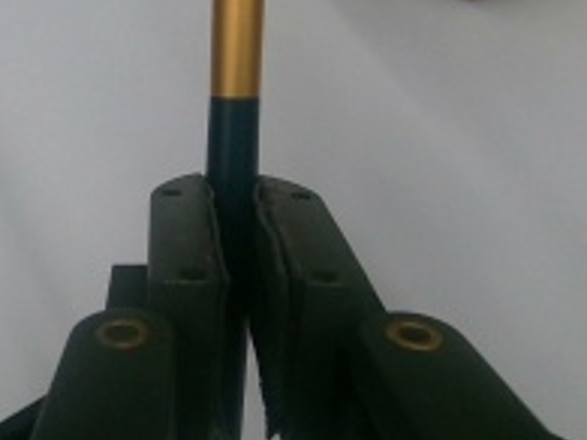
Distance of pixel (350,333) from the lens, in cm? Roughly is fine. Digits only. 8
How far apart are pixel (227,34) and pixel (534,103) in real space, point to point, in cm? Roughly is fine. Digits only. 15
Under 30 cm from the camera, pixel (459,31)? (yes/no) yes
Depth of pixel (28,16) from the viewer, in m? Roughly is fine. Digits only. 0.21
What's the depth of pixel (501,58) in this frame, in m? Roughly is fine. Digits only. 0.23
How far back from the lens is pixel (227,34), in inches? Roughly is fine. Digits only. 4
